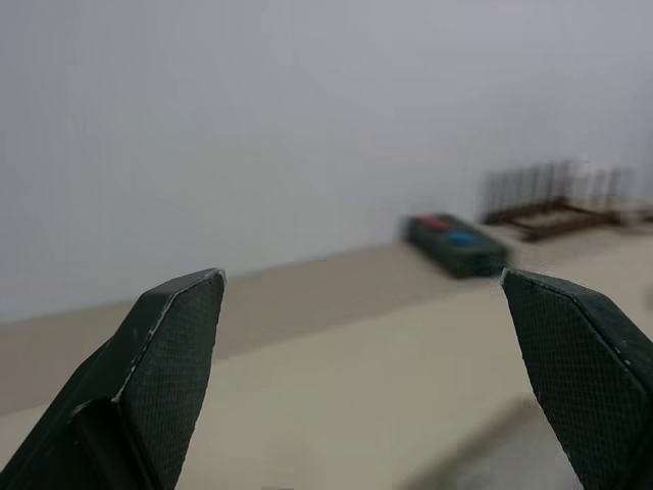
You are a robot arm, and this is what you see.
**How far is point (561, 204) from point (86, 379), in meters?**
0.856 meters

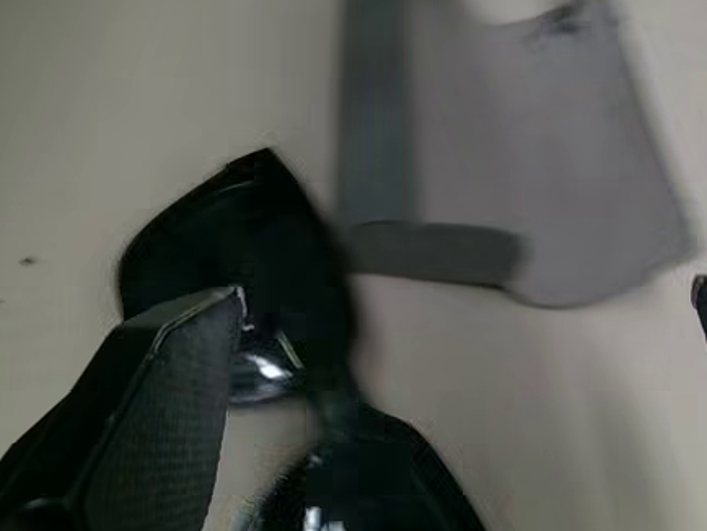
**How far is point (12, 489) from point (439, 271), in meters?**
0.131 meters

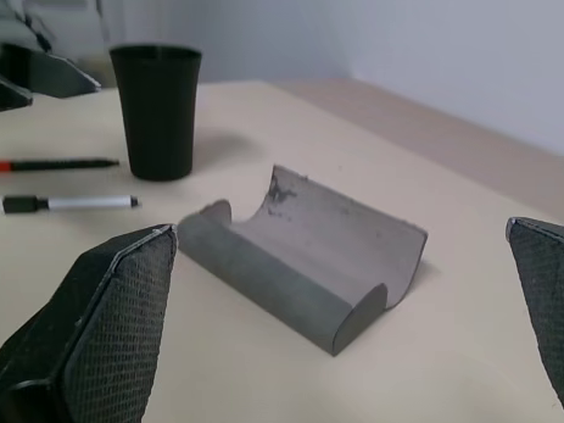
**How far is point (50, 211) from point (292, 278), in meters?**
0.215 meters

